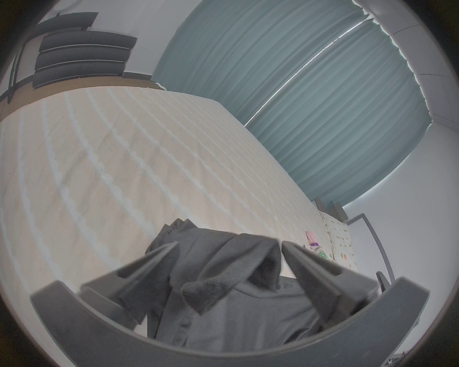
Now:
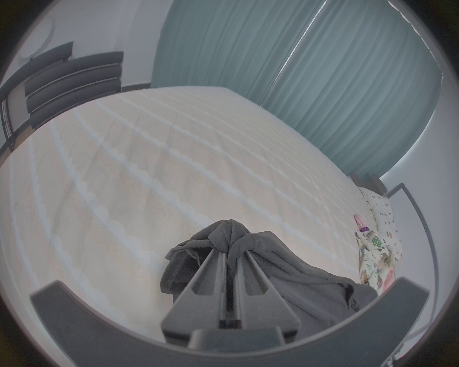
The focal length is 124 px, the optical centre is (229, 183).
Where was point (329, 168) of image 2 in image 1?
[292, 189]
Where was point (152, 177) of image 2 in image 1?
[146, 163]
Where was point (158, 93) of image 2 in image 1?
[159, 95]
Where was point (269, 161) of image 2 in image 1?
[233, 172]
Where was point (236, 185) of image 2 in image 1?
[202, 182]
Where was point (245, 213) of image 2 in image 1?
[205, 202]
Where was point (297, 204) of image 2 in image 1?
[248, 207]
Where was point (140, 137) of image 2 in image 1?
[140, 132]
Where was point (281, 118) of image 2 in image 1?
[261, 139]
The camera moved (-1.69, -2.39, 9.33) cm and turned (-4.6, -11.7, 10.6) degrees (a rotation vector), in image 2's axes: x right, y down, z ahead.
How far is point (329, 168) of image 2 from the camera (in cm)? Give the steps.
In image 1: (292, 189)
Lens distortion: too large to triangulate
Depth by eye ≈ 66.5 cm
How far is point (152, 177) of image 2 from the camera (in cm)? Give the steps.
In image 1: (146, 163)
Lens distortion: too large to triangulate
Depth by eye ≈ 16.9 cm
